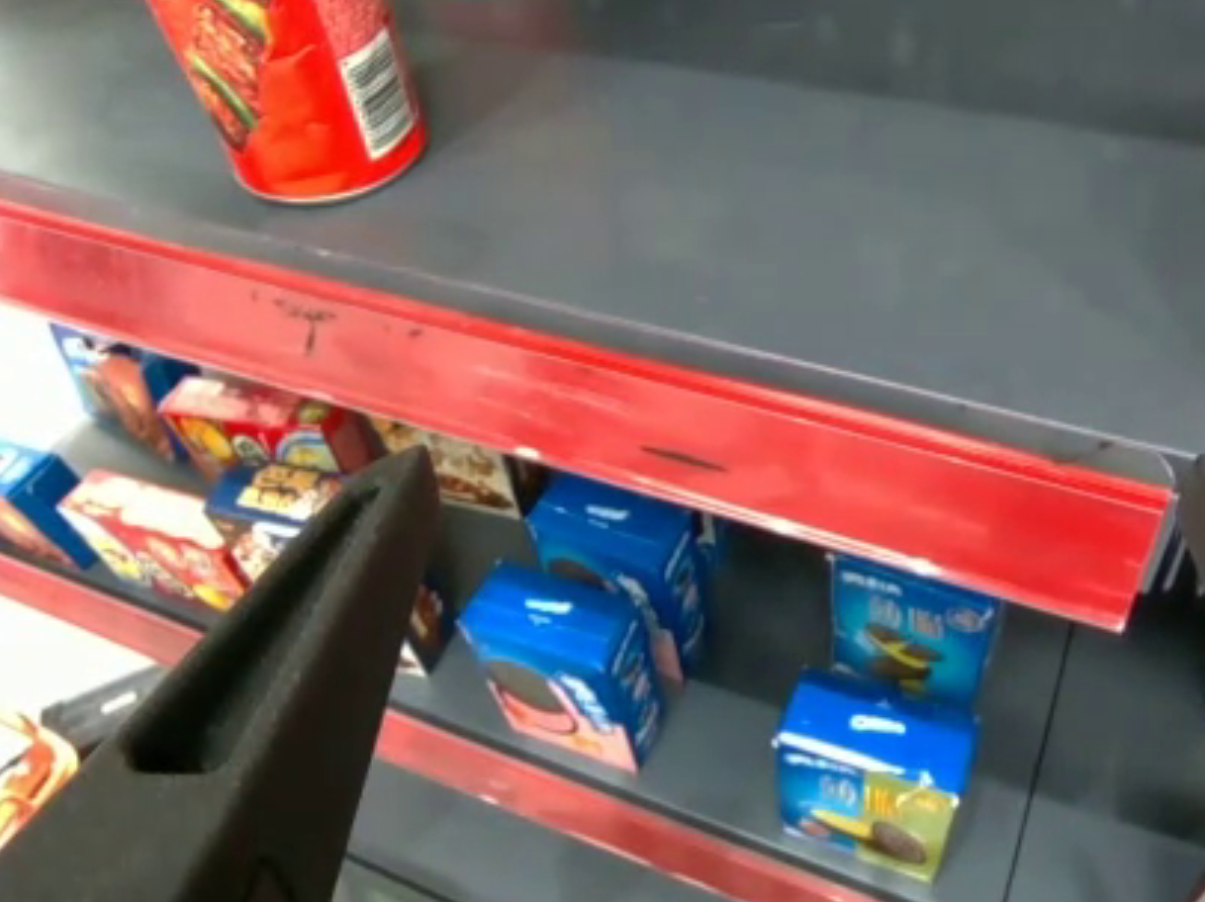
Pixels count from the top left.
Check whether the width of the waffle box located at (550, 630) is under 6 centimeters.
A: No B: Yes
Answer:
A
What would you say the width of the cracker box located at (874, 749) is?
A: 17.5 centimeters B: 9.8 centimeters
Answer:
B
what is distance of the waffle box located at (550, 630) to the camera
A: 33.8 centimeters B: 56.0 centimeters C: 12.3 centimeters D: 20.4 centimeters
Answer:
B
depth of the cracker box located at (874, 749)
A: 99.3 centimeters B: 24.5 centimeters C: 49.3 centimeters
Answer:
C
